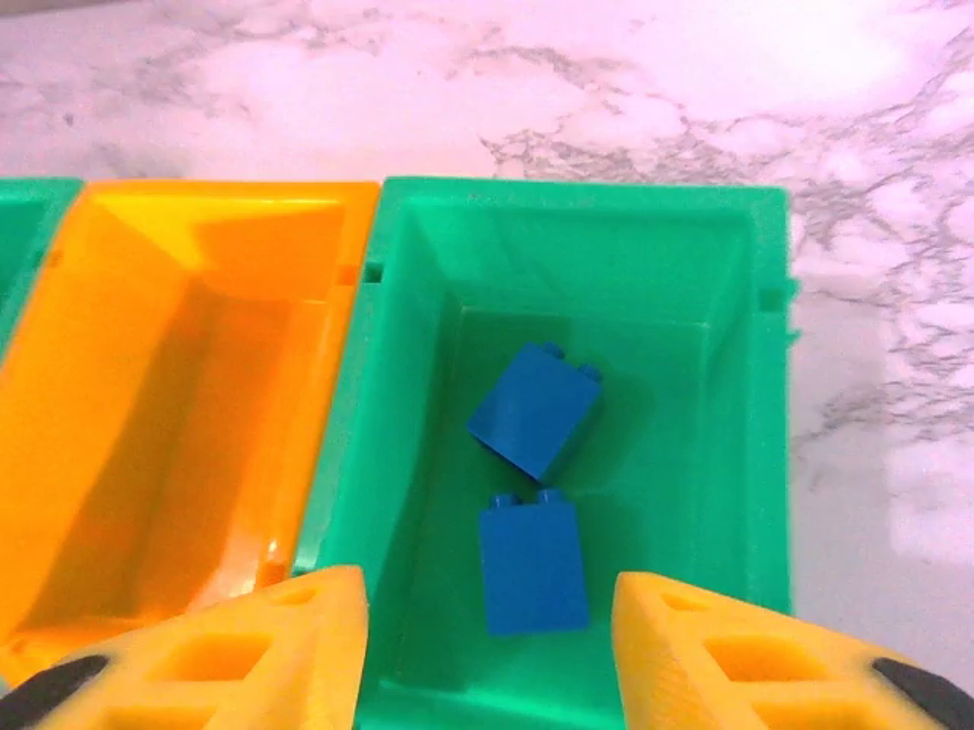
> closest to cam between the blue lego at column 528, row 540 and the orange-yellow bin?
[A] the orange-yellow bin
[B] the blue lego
B
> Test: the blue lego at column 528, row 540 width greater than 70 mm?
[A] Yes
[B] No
B
